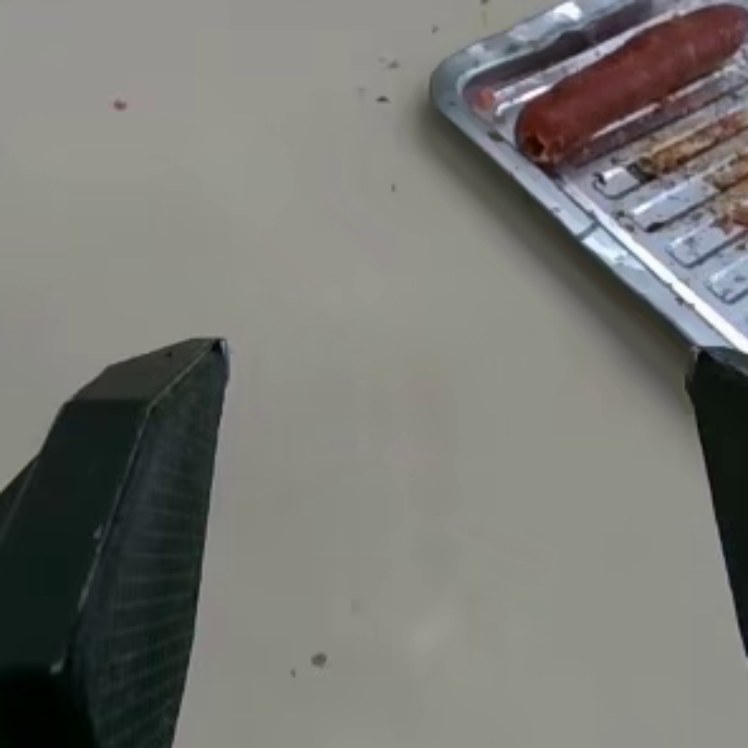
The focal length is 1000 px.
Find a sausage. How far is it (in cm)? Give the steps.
Location: (681, 49)
Edge pixels: (616, 51), (649, 105)
Apparent size = √((649 - 616)² + (105 - 51)²) = 63 px
Real size ≈ 1.7 cm
Depth = focal length × real size / apparent size = 1000 × 1.7 / 63 = 27.0 cm
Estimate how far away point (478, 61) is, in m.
0.263
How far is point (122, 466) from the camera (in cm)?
7.0
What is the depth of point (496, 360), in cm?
21.7
